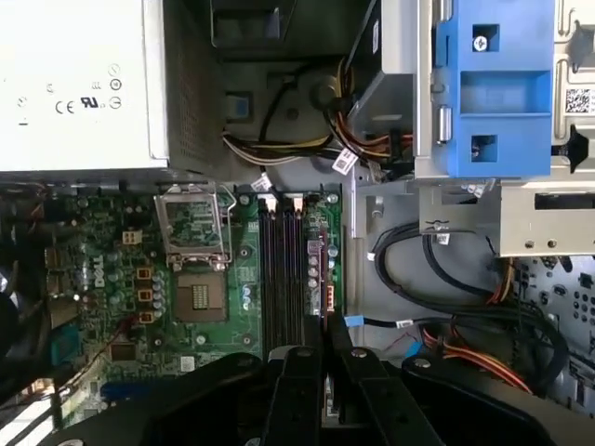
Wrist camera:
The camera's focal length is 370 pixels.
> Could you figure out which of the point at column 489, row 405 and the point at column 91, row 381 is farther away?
The point at column 91, row 381.
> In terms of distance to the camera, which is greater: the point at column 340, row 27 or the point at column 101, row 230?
The point at column 101, row 230.
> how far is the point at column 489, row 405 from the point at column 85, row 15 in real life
About 7.8 inches.
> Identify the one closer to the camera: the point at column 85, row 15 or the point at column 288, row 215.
The point at column 85, row 15.
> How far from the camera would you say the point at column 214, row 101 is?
About 10.1 inches.
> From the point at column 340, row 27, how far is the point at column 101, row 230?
About 9.4 inches.
